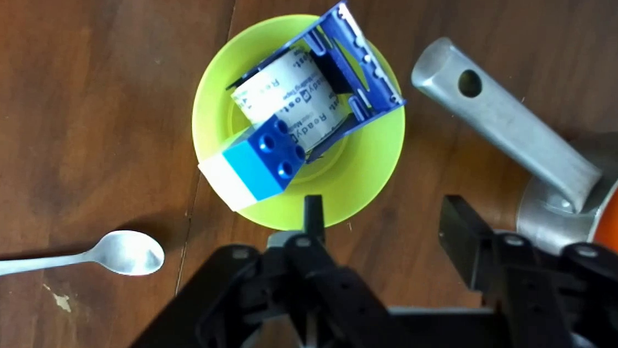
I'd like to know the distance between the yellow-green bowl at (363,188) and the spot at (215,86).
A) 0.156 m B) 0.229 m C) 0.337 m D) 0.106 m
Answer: D) 0.106 m
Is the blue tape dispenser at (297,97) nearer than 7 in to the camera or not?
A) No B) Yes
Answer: A) No
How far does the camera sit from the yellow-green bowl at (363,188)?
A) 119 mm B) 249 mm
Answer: B) 249 mm
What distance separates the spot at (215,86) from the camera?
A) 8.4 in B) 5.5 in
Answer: A) 8.4 in
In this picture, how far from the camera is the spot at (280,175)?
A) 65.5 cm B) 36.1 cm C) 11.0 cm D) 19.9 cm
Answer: D) 19.9 cm
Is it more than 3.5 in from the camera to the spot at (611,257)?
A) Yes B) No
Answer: A) Yes
